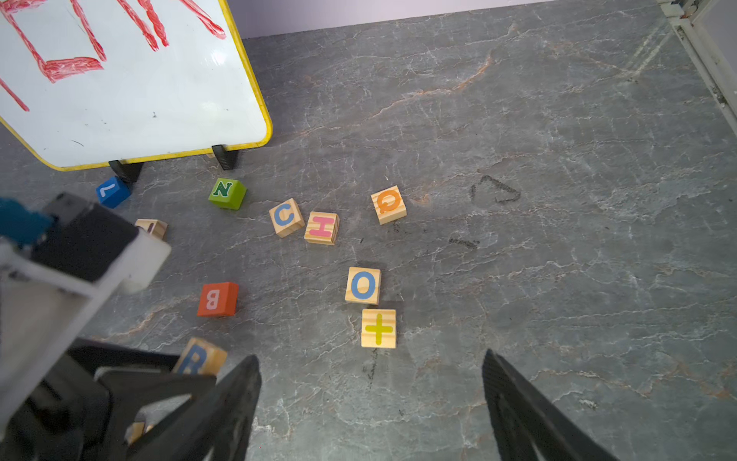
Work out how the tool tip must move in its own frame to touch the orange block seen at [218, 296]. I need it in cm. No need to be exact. 15 cm left, 9 cm down, 14 cm forward.
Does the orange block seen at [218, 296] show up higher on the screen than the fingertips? Yes.
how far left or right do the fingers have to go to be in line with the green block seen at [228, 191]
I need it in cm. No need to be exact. 17 cm left.
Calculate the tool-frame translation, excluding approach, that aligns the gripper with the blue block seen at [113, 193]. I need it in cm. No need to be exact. 33 cm left, 3 cm down.
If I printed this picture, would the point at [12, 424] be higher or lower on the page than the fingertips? Lower.
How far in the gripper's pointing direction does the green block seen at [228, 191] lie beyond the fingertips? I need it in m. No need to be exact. Around 0.22 m.
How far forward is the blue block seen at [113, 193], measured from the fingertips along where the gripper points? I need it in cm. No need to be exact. Around 25 cm.
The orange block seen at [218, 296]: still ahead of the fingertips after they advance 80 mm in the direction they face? Yes.
